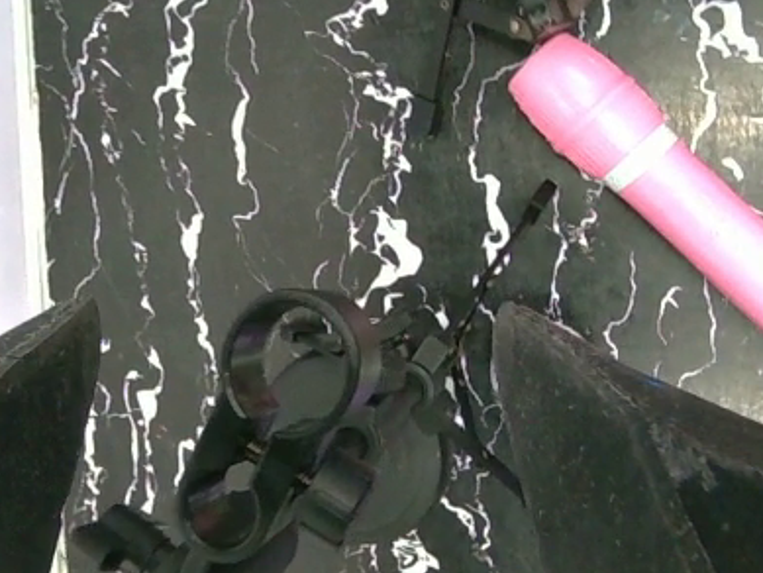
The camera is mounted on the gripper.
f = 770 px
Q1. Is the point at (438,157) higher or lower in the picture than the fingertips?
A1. Higher.

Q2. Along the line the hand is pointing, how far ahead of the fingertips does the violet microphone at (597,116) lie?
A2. Roughly 16.4 cm.

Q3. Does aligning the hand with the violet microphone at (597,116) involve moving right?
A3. Yep.

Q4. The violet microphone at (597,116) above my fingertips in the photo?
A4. Yep.

